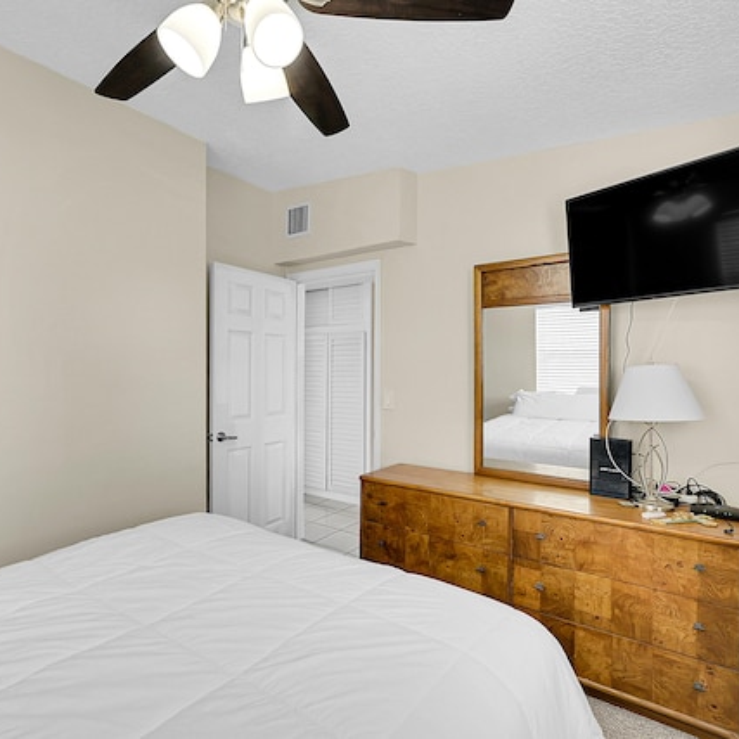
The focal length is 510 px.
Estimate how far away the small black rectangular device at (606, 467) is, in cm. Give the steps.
Edges: (612, 438), (612, 498)
Physical span ≈ 29.4 cm
Span in the image = 498 − 438 = 60 px
Distance from the camera = focal length × physical span ÷ span in the image = 510 × 29.4 ÷ 60 = 249.9 cm
